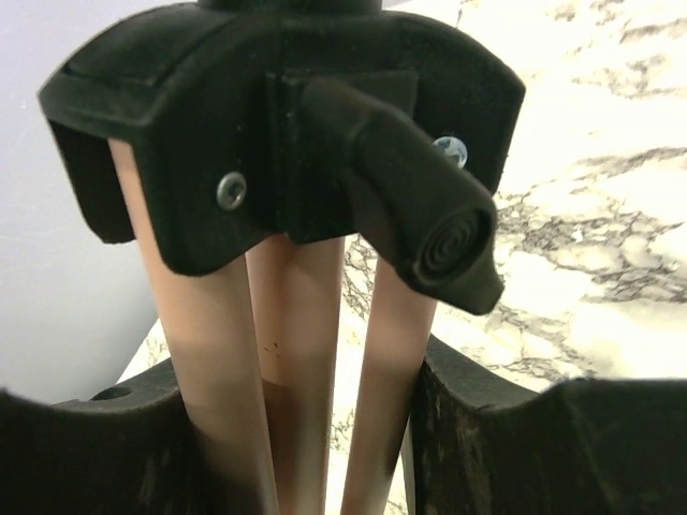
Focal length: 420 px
<question>how far is the surface at [44, 440] from the surface at [404, 78] in real life
Report lengths in centimeters. Answer in a sentence.</question>
<answer>As the crow flies, the surface at [404, 78] to the surface at [44, 440] is 6cm.</answer>
<question>how far is the surface at [583, 124] from the surface at [140, 291] in real life
Report lengths in centimeters. Answer in a sentence.</question>
<answer>As the crow flies, the surface at [140, 291] to the surface at [583, 124] is 56cm.</answer>
<question>how far is the surface at [122, 314] from the surface at [11, 313] in real life
Report lengths in centimeters. Answer in a sentence.</question>
<answer>As the crow flies, the surface at [11, 313] to the surface at [122, 314] is 12cm.</answer>
<question>Please tell me the depth of the surface at [240, 349] as seen from the camera. Report lengths in centimeters. Answer in a sentence.</question>
<answer>The camera sees the surface at [240, 349] at a depth of 7cm.</answer>
<question>If I'm looking through this camera, how far away is the surface at [583, 124]? Report lengths in centimeters. Answer in a sentence.</question>
<answer>From the viewpoint of this photo, the surface at [583, 124] is 31cm away.</answer>
<question>whether the surface at [11, 313] is farther from the viewer than the surface at [404, 78]</question>
<answer>yes</answer>
<question>Quick one: depth of the surface at [140, 291]? Report lengths in centimeters. Answer in a sentence.</question>
<answer>The distance between the lens and the surface at [140, 291] is 59cm.</answer>
